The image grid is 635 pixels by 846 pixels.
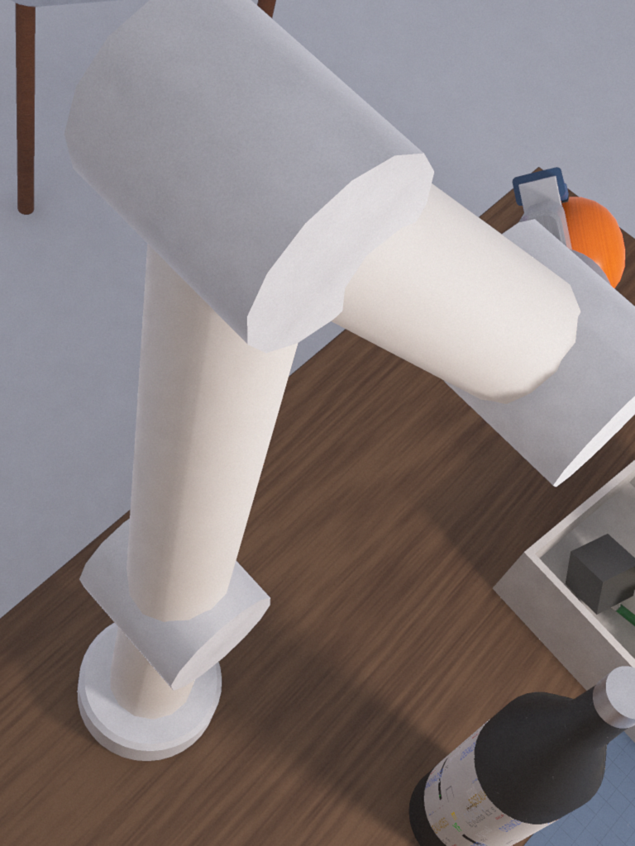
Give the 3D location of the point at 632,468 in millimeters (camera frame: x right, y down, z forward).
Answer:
(280, 40, 975)

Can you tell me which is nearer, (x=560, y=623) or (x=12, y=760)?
(x=12, y=760)

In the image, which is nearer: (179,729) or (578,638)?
(179,729)

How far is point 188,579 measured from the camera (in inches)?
23.14

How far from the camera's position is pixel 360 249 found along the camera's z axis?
0.354 m

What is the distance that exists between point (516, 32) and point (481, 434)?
171.3cm

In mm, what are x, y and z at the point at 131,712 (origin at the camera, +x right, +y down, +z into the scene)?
(-136, 212, 802)

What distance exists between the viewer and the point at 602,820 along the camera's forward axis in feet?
2.875

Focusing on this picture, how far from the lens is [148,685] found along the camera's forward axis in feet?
2.448

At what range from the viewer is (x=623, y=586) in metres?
0.950

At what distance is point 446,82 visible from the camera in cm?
233.8

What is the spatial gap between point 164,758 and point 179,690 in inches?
3.52

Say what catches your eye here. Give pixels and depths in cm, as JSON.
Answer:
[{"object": "bottle", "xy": [523, 767], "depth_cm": 67.2}]

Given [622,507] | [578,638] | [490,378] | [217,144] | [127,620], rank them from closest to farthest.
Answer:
[217,144] → [490,378] → [127,620] → [578,638] → [622,507]

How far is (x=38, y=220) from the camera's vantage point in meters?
1.900

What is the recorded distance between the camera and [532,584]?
91.7cm

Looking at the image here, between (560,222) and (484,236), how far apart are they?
0.207 meters

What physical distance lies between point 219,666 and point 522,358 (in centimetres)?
48.6
